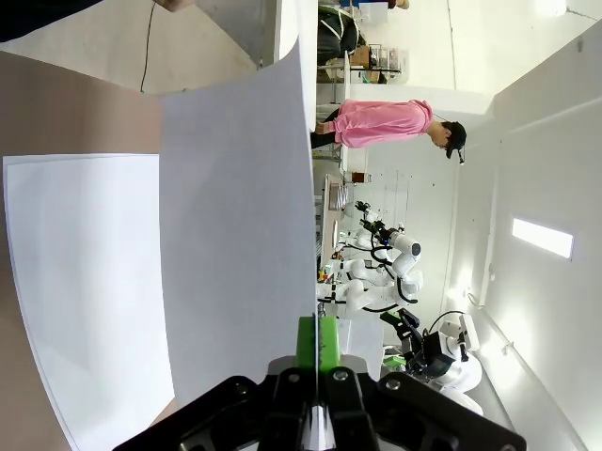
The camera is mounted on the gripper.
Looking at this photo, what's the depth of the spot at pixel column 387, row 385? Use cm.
9.2 cm

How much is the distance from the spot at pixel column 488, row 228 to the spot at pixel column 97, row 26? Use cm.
407.9 cm

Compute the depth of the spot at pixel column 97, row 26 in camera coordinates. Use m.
1.086 m

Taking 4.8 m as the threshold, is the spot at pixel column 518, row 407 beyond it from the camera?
no

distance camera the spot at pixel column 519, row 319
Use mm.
2702 mm

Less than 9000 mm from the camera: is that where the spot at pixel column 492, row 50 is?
yes

